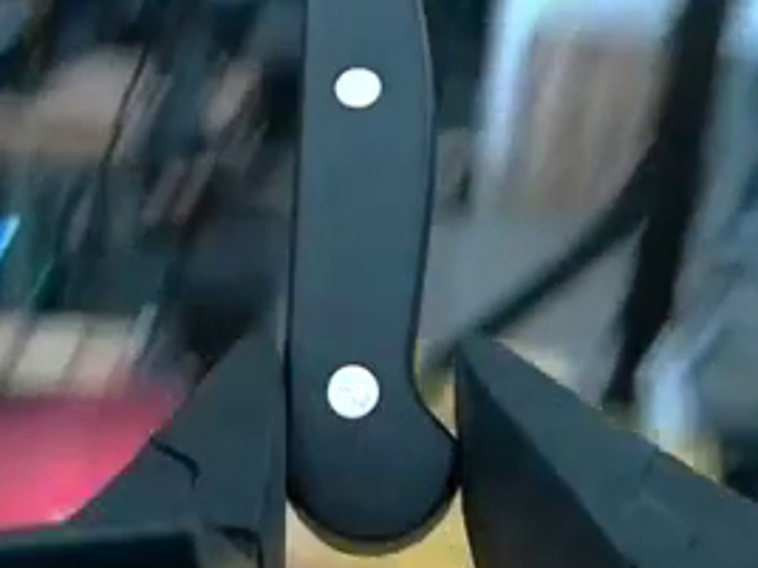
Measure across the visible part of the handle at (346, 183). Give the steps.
Real span ≈ 1.6 cm
Edges: (297, 185), (430, 182)
Apparent span = √((430 - 297)² + (185 - 182)²) = 133 px
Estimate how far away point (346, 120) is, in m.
0.113
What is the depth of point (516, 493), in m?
0.088
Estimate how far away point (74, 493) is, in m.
0.667
